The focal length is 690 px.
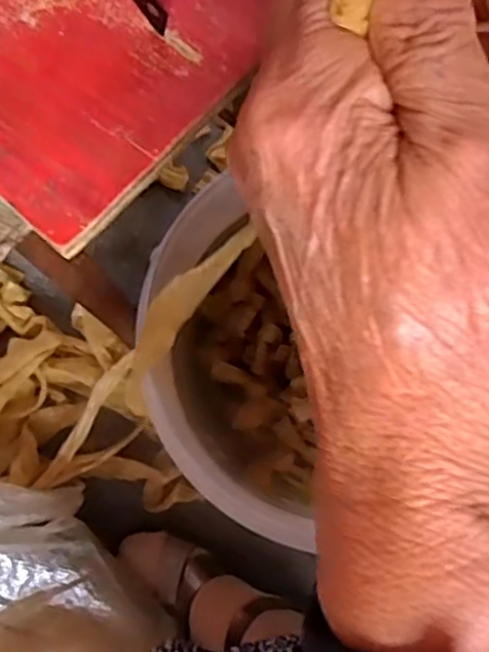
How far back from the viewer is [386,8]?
0.427 feet

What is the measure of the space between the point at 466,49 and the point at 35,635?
1.606ft

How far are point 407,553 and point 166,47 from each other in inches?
8.06

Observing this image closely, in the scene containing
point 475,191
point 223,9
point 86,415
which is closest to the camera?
point 475,191

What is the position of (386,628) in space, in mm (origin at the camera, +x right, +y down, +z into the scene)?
(27, 57, 135)

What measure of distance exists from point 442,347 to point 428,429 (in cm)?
1.6

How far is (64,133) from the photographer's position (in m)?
0.256

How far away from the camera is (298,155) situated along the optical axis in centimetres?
13.0

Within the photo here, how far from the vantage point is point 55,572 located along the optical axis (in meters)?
0.518

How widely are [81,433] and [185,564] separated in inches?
5.70

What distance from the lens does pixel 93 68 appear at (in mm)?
261

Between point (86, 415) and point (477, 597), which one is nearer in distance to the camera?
point (477, 597)

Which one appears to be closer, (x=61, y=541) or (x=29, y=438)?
(x=61, y=541)

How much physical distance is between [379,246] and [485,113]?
3.1 cm

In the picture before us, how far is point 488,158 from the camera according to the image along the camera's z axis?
0.394 ft

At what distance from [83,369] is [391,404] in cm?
53.8

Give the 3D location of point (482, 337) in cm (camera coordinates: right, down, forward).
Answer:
(4.3, 0.2, 12.6)

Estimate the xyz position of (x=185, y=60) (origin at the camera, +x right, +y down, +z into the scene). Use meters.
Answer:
(-0.022, -0.102, 0.258)

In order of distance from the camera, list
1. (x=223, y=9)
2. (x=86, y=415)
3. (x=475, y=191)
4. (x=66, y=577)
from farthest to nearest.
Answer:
(x=86, y=415)
(x=66, y=577)
(x=223, y=9)
(x=475, y=191)

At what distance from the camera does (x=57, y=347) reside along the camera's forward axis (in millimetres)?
656

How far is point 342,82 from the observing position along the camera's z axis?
0.127 metres

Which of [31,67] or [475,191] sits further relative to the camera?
[31,67]

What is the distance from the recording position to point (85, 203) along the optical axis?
0.816ft
